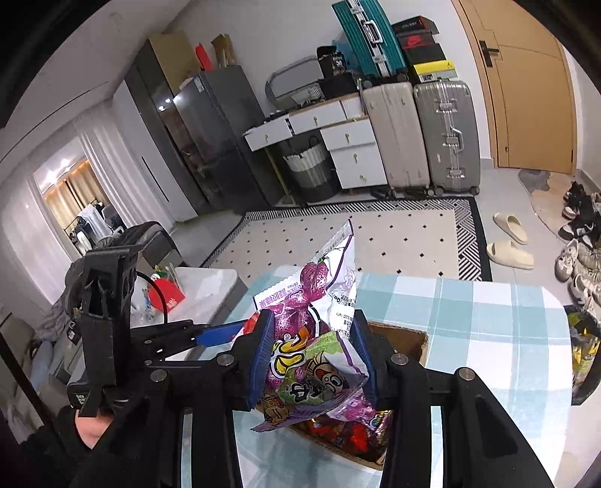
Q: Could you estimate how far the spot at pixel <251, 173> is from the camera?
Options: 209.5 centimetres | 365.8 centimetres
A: 209.5 centimetres
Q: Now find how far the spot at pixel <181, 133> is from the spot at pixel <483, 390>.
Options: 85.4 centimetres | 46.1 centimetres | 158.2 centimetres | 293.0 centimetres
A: 293.0 centimetres
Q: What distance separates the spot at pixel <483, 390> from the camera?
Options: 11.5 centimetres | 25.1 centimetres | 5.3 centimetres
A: 5.3 centimetres
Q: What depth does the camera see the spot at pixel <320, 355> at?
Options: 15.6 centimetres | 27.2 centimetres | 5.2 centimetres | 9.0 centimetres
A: 9.0 centimetres
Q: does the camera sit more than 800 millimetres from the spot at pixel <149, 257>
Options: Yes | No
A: Yes
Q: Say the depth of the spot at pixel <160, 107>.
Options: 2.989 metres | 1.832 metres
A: 1.832 metres
